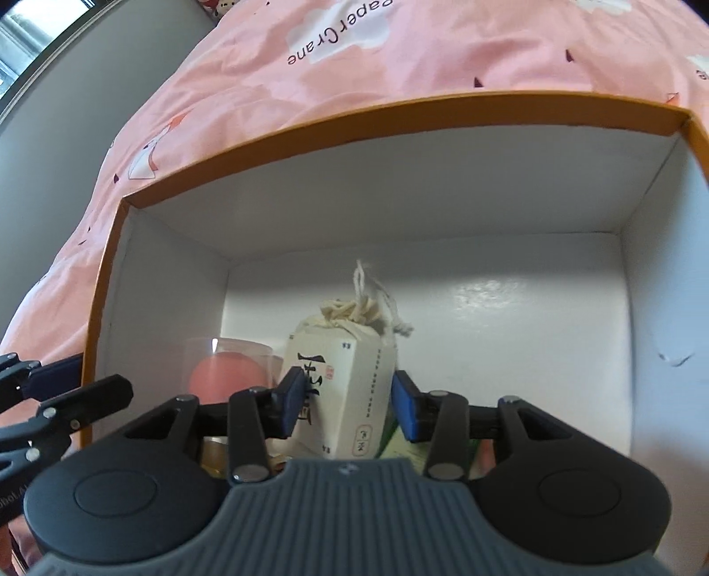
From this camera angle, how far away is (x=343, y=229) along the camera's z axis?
0.653ft

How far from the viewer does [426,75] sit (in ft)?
0.87

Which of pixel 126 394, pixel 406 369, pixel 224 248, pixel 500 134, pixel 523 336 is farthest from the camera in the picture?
pixel 224 248

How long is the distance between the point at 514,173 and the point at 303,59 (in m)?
0.36

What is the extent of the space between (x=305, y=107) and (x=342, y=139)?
0.22 meters

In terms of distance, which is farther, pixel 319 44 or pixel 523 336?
pixel 319 44

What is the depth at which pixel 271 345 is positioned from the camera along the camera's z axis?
0.23 metres

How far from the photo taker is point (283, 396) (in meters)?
0.10

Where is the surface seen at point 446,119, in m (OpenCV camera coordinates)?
(0.035, -0.065, 0.105)

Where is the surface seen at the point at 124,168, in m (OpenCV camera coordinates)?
(-0.307, -0.177, 0.351)

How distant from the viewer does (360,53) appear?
308 millimetres

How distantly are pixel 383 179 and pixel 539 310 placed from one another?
11.4 cm

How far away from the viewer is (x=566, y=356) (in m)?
0.16

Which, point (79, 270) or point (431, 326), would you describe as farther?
point (79, 270)

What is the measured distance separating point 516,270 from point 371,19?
333mm

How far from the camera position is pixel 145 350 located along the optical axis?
0.18 metres

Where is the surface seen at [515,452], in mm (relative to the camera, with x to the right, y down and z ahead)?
(37, 34, 61)

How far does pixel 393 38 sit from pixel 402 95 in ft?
0.27

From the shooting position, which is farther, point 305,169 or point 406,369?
point 406,369

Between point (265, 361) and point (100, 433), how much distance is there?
0.12m

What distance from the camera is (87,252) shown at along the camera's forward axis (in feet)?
0.83

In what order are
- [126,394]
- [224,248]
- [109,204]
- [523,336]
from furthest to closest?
[109,204]
[224,248]
[523,336]
[126,394]

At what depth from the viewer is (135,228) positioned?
171 millimetres
